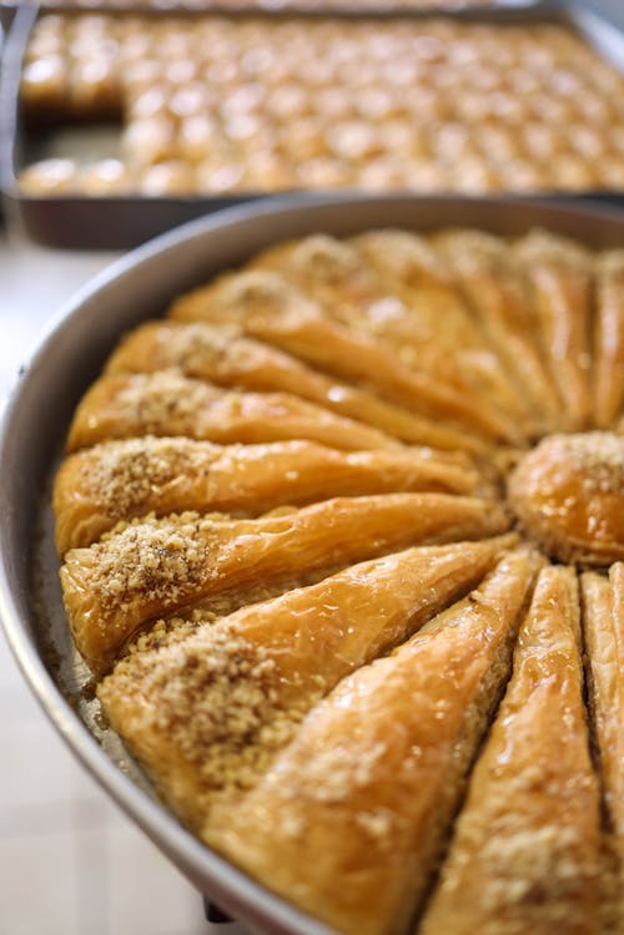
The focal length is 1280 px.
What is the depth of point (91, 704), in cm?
41.5
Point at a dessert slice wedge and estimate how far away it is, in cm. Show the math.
Position in the image: (243, 557)
Edge pixels: (64, 599), (494, 505)
Size in pixels = sqrt((494 - 64)**2 + (599 - 505)**2) = 440 px
Physical size ~ 15.0 cm
Depth = focal length * physical size / size in pixels = 1280 * 15.0 / 440 = 43.6 cm
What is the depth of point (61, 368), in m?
0.50
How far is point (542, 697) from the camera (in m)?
0.40
